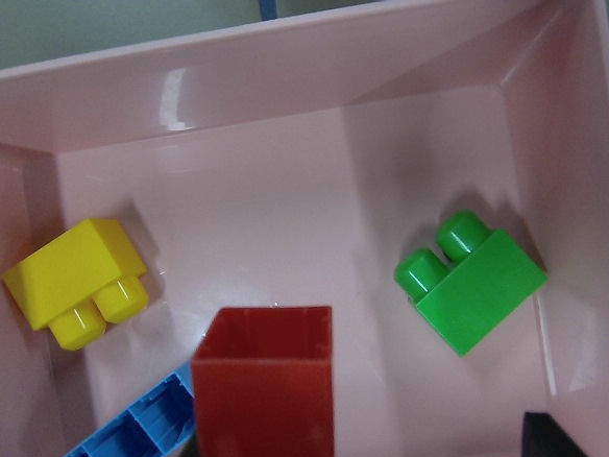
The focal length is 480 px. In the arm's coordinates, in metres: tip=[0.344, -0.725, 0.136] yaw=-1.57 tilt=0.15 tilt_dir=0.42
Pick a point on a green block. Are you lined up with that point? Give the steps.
Green block: pixel (464, 296)
Going straight down, the gripper lands at: (370, 355)
Offset right in the picture ≈ 0.051 m
Offset up in the picture ≈ 0.037 m
Picture right, in the arm's axes = (cos(yaw), sin(yaw)) = (cos(-1.57), sin(-1.57)) = (0.001, -1.000)
Picture up, in the arm's axes = (-sin(yaw), cos(yaw)) = (1.000, 0.001)
Move = offset right × picture right + offset up × picture up = 0.051 × (0.001, -1.000) + 0.037 × (1.000, 0.001) = (0.037, -0.051) m
Target = tip + move = (0.344, -0.725) + (0.037, -0.051) = (0.381, -0.776) m
Distance to move = √(0.037² + (-0.051)²) = 0.063 m
Lined up (within 0.02 m)? 0.063 ≥ 0.02, so no
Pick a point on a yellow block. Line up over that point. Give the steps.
Yellow block: pixel (79, 282)
Going straight down, the gripper lands at: (370, 355)
Offset right in the picture ≈ -0.161 m
Offset up in the picture ≈ 0.048 m
Picture right, in the arm's axes = (cos(yaw), sin(yaw)) = (cos(-1.57), sin(-1.57)) = (0.001, -1.000)
Picture up, in the arm's axes = (-sin(yaw), cos(yaw)) = (1.000, 0.001)
Move = offset right × picture right + offset up × picture up = -0.161 × (0.001, -1.000) + 0.048 × (1.000, 0.001) = (0.048, 0.161) m
Target = tip + move = (0.344, -0.725) + (0.048, 0.161) = (0.392, -0.564) m
Distance to move = √(0.048² + 0.161²) = 0.168 m
Lined up before moving (within 0.02 m)? 0.168 ≥ 0.02, so no
